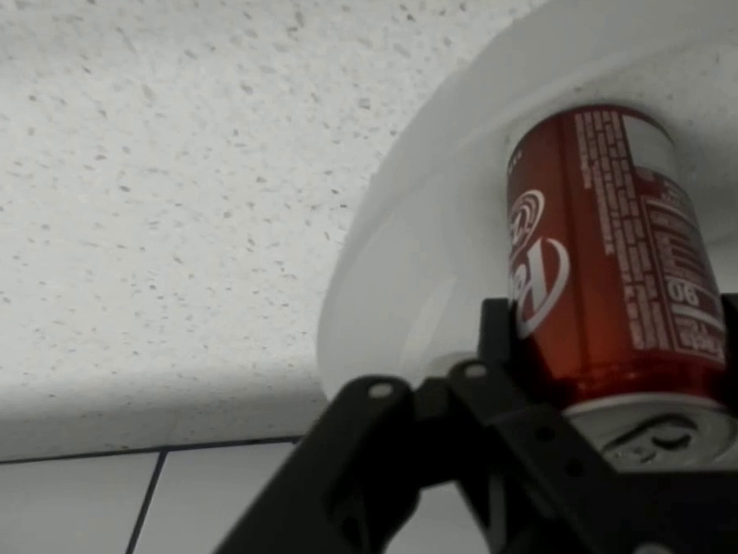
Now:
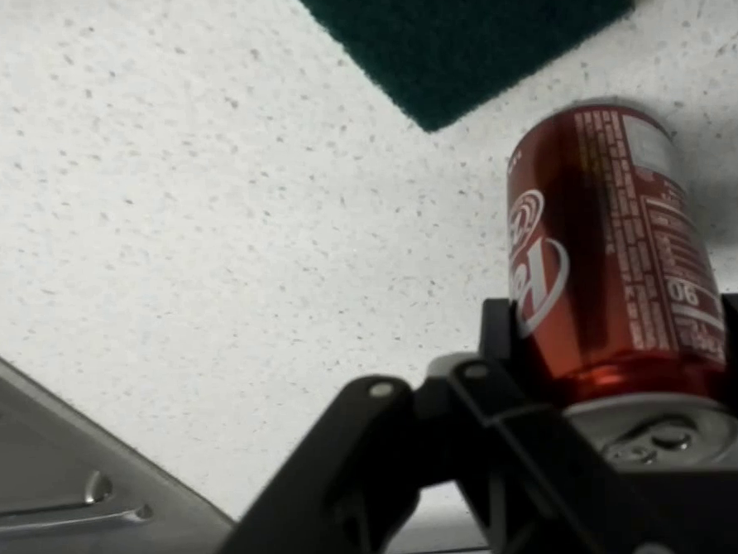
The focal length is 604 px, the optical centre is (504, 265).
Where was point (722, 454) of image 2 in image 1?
moved
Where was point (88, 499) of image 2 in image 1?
out of view
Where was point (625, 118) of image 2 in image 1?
moved
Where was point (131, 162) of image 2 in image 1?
out of view
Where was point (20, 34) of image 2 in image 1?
out of view
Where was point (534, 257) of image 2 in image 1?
moved
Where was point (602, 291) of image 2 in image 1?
moved
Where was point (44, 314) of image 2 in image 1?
out of view
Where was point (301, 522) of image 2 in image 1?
on the gripper
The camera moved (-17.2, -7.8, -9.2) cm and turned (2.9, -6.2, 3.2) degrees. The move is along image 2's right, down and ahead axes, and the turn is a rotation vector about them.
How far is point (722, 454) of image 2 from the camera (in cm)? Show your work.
Same point in image 1: it moved, so can't triangulate
Depth by eye ≈ 14.1 cm
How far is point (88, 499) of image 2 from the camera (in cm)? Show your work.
Same point in image 1: out of view, so can't triangulate
Depth by eye ≈ 42.0 cm
